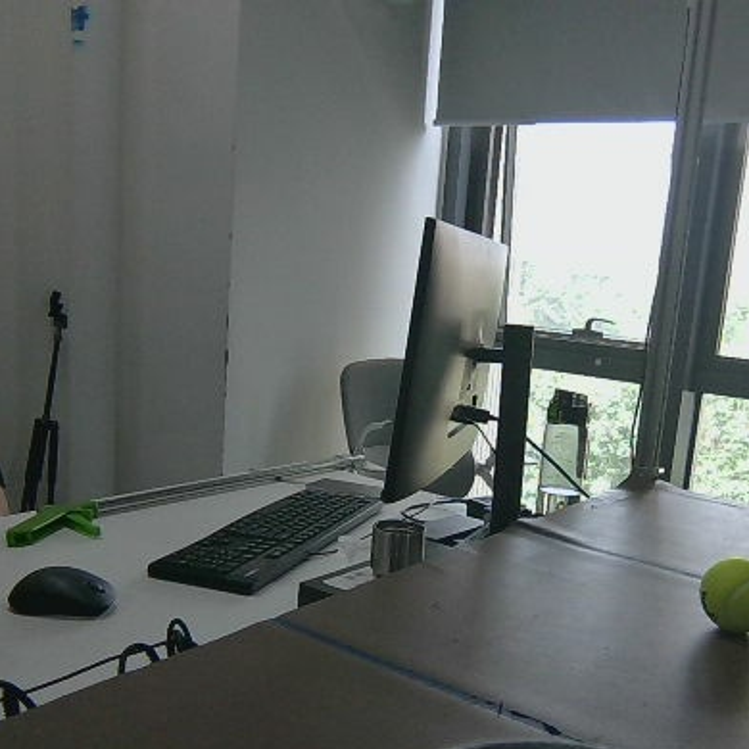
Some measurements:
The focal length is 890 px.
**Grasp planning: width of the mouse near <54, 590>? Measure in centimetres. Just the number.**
5.3

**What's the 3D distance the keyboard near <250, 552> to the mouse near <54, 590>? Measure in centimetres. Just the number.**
25.3

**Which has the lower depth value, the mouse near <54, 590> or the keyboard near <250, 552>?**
mouse

